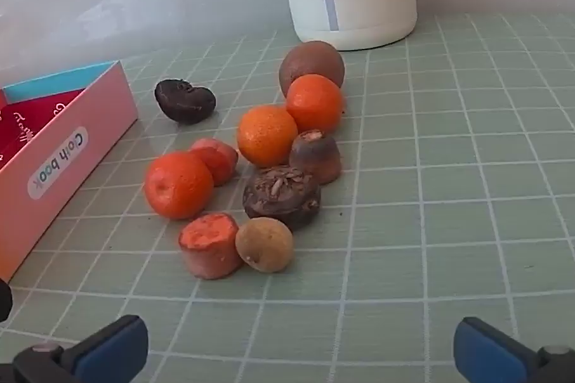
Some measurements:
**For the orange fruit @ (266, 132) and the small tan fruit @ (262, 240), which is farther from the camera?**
orange fruit

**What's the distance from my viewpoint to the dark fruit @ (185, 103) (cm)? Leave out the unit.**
35.5

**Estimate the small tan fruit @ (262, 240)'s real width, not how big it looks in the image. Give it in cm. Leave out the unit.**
2.6

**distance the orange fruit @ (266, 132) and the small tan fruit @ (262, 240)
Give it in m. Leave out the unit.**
0.088

